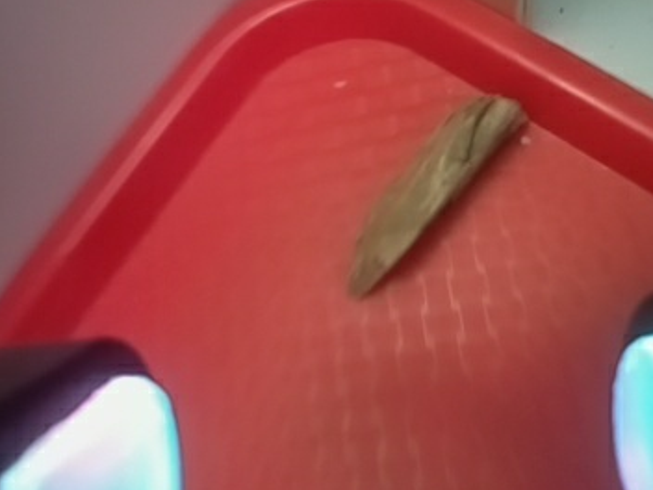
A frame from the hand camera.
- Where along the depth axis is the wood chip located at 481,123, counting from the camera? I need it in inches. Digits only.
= 6.2
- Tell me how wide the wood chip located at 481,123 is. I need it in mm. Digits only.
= 13
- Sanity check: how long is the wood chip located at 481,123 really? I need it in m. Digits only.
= 0.060
